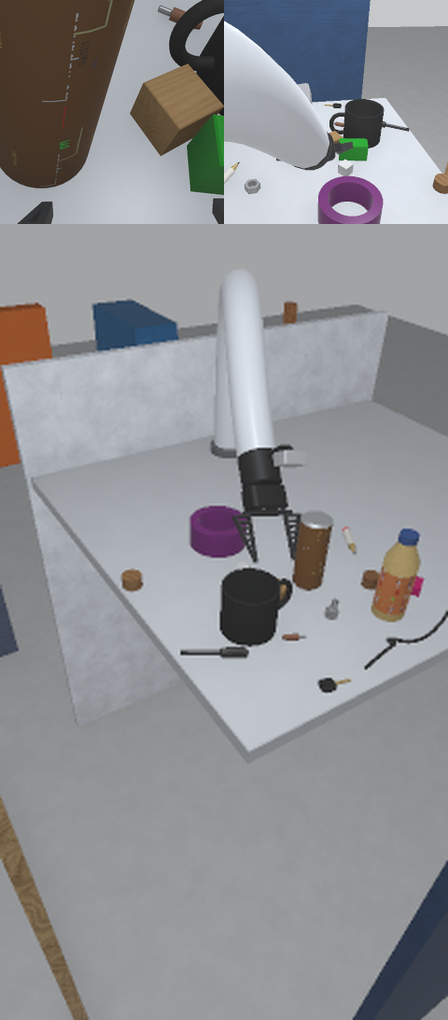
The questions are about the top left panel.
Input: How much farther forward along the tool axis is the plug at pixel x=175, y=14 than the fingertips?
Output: About 13.7 centimetres along the axis.
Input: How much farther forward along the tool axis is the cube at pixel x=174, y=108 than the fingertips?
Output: About 4.0 centimetres along the axis.
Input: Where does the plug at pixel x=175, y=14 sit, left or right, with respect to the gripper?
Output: The plug at pixel x=175, y=14? right.
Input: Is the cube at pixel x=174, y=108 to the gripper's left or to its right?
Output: Easy: right.
